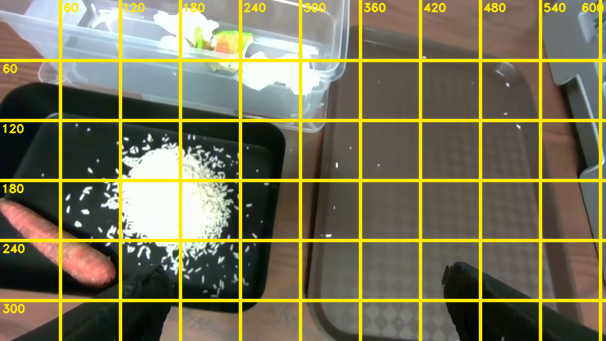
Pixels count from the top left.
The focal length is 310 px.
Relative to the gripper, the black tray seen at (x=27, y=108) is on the left.
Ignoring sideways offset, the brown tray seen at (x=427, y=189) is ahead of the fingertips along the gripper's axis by 257 mm.
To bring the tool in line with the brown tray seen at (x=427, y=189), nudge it right.
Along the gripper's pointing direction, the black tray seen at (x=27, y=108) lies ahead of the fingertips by 238 mm.
